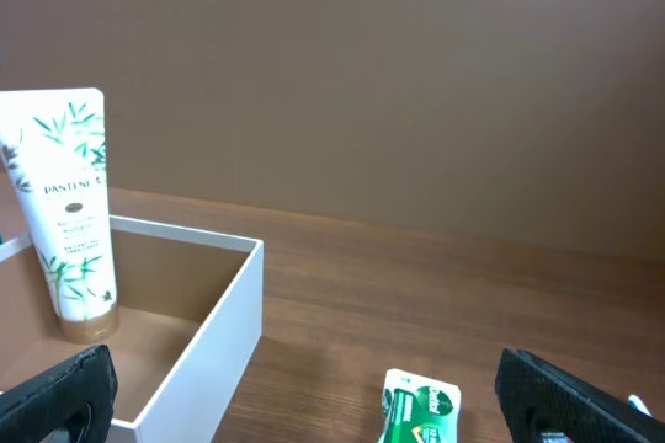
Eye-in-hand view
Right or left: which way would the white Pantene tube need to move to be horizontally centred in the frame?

right

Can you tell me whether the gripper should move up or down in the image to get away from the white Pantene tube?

down

